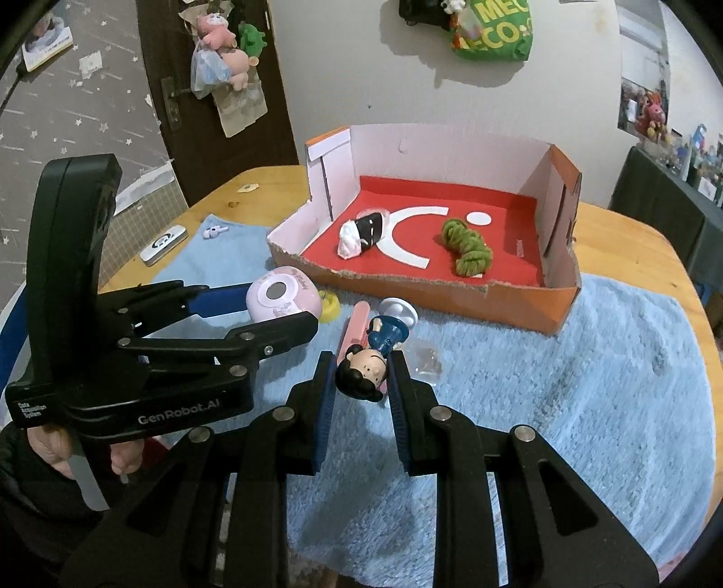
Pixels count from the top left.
Now find how far the doll figurine located at (366, 367) is from the spot at pixel (457, 273). [cm] Use a full sentence. -> Taking depth into account, the spot at pixel (457, 273) and the doll figurine located at (366, 367) are 17.8 cm apart.
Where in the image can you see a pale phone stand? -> I don't see a pale phone stand.
